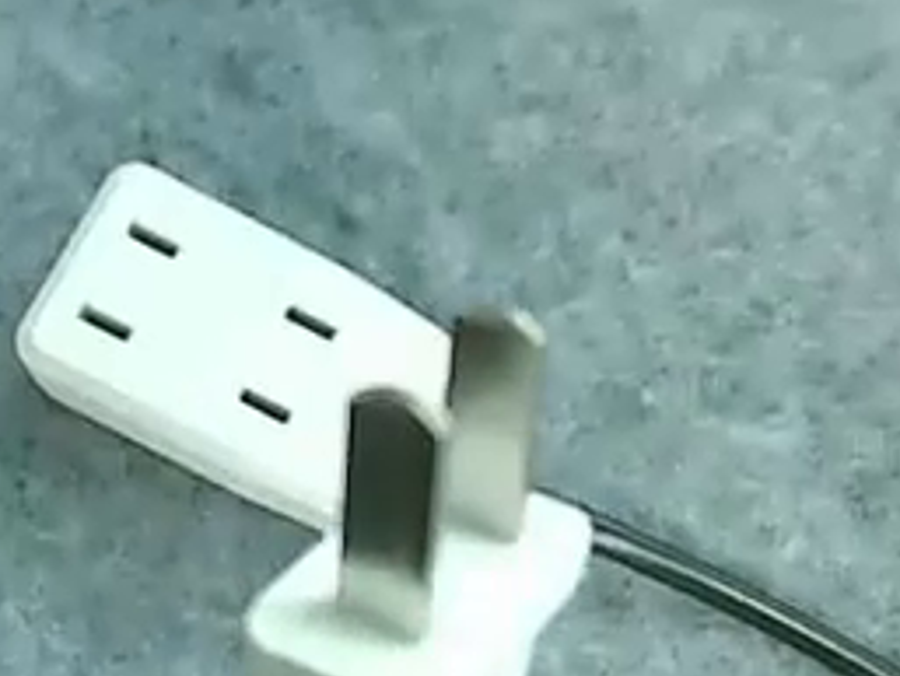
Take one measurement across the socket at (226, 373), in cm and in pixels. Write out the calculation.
Real span ≈ 3.1 cm
Edge pixels: (179, 464), (295, 244)
Apparent span = sqrt((295 - 179)^2 + (464 - 244)^2) = 249 px
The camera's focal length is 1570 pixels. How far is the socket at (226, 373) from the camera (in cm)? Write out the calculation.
Depth = focal length * real span / apparent span = 1570 * 3.1 / 249 = 19.5 cm
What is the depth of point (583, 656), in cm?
21.0
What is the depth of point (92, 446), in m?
0.21
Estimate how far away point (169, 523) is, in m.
0.21
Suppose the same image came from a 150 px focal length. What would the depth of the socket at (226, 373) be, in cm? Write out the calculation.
Depth = focal length * real span / apparent span = 150 * 3.1 / 249 = 1.9 cm
